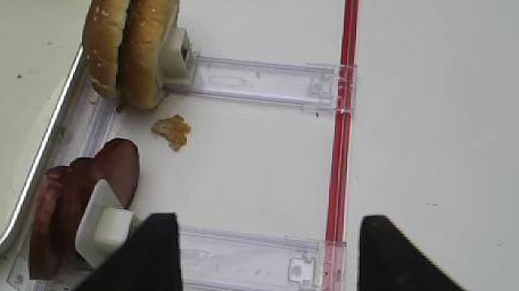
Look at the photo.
Looking at the gripper, is the bun seen at <106, 16> off to its left or its right? Answer: left
How far ahead of the fingertips is the bun seen at <106, 16>, measured along the gripper's pointing direction (cm)? Answer: 20.9
